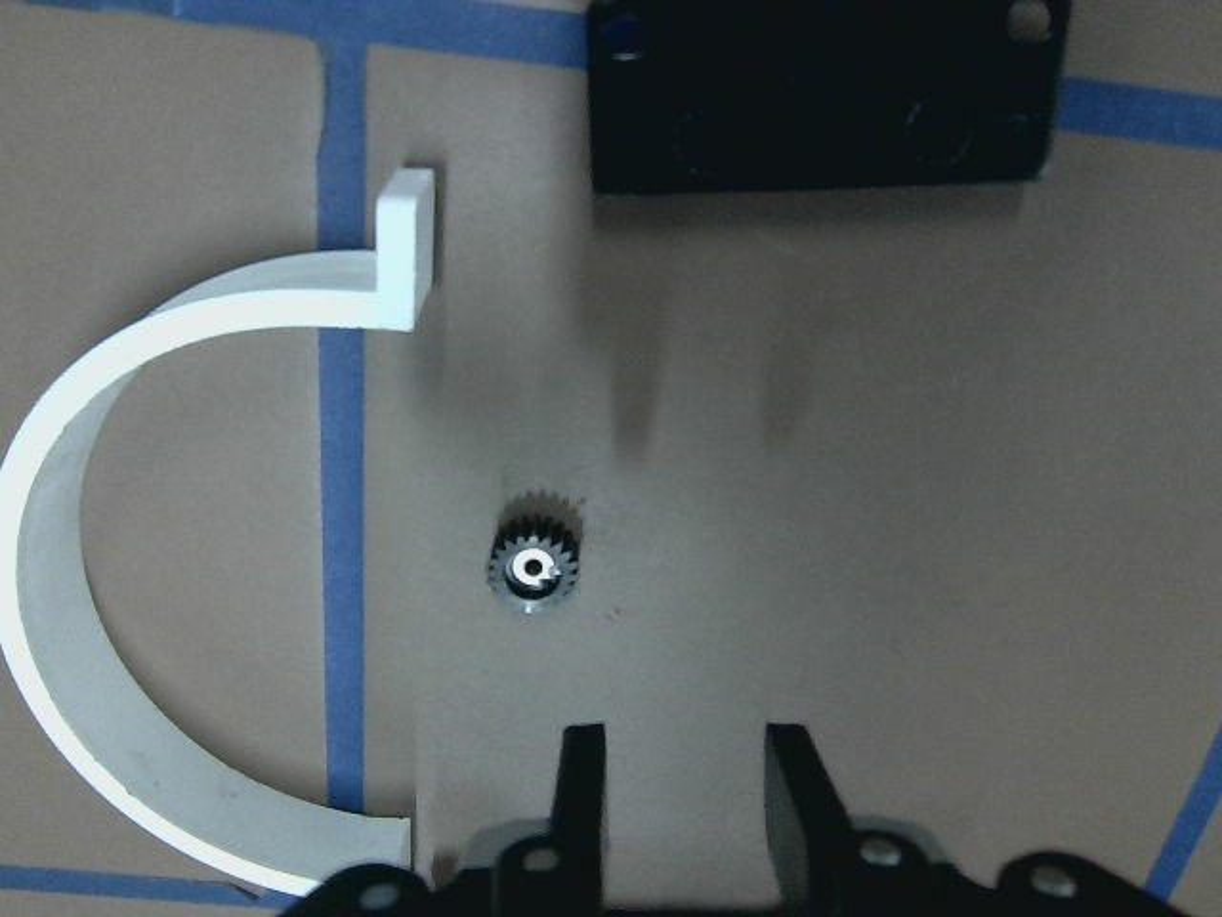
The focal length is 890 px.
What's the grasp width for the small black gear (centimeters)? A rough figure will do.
About 2 cm, judging by the image.
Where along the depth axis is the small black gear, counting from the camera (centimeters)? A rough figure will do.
It's roughly 21 cm from the lens.
